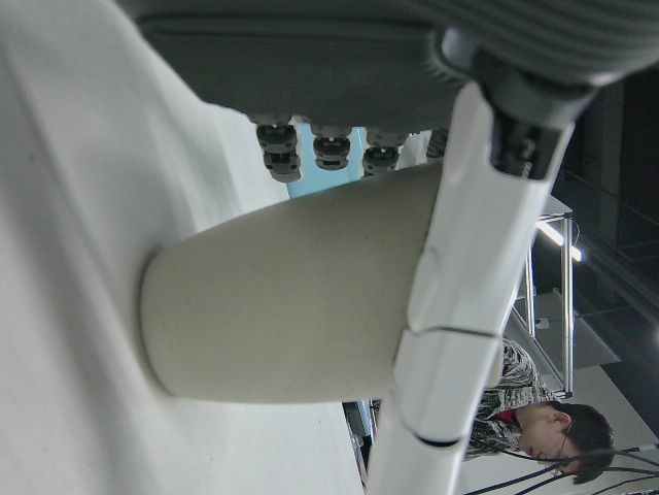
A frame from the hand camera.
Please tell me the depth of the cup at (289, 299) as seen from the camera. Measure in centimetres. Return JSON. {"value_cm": 13.4}
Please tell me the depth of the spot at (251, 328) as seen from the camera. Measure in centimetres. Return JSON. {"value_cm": 13.6}
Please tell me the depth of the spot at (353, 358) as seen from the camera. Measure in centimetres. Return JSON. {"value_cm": 13.3}
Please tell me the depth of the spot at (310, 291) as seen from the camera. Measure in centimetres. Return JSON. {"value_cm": 13.2}
